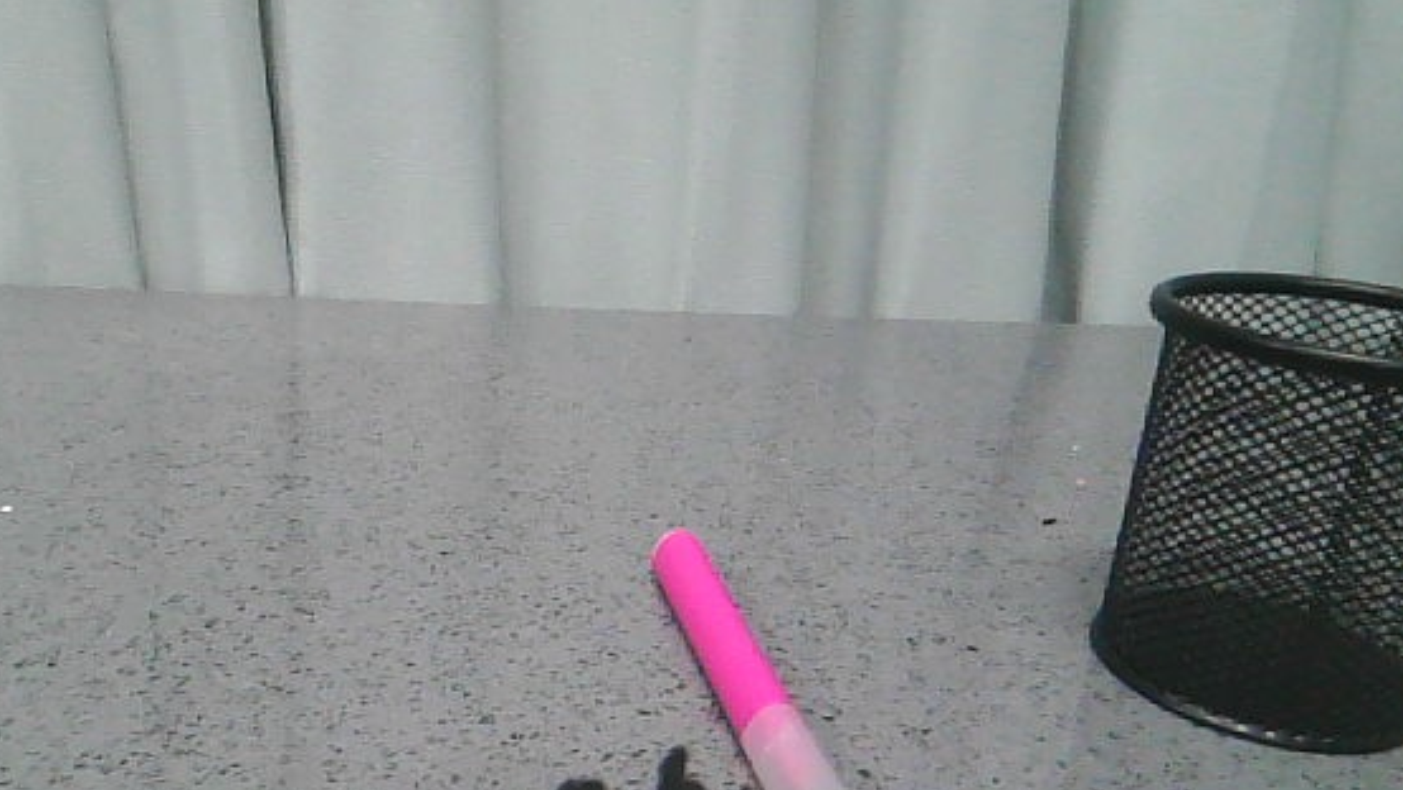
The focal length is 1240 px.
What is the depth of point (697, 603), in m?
0.324
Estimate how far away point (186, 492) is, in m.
0.402
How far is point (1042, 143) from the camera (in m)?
0.654
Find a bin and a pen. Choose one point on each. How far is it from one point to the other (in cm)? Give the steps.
Bin: at (1282, 505), depth ≈ 28.6 cm
Pen: at (750, 682), depth ≈ 28.9 cm
Gap across the image ≈ 12.7 cm
Depth gap = 28.9 − 28.6 = 0.3 cm
Total distance = √(gap across the image² + depth gap²) = √(12.7² + 0.3²) = 12.7 cm
